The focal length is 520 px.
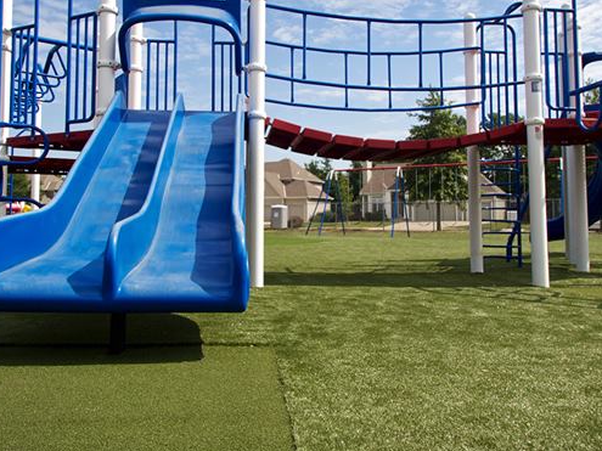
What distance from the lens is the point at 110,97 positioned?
20.0 feet

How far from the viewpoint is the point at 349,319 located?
423cm

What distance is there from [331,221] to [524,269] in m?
31.5

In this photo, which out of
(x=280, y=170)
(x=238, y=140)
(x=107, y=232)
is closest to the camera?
(x=107, y=232)

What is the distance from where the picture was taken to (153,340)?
11.2 feet

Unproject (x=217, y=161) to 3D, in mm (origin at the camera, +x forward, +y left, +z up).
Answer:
(5088, 834, 629)

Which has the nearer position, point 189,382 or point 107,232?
point 189,382

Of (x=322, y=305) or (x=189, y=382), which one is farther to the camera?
(x=322, y=305)

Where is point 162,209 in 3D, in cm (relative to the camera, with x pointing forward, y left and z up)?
(431, 116, 13)

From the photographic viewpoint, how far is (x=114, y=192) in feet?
14.7

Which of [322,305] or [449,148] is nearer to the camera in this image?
[322,305]

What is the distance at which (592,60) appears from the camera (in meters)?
9.17

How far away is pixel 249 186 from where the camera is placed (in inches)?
239

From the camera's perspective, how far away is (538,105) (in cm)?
656

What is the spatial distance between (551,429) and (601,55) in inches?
350

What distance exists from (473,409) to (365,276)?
5071 mm

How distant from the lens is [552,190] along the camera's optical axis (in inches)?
1379

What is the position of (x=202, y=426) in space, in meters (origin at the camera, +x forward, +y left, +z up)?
(2.02, 0.39, -0.78)

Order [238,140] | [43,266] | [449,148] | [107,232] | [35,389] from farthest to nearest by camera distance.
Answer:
[449,148], [238,140], [107,232], [43,266], [35,389]

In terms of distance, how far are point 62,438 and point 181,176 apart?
3178 millimetres

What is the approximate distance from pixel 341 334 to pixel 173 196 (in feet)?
6.31

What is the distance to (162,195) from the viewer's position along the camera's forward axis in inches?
175

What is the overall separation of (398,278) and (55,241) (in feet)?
14.8
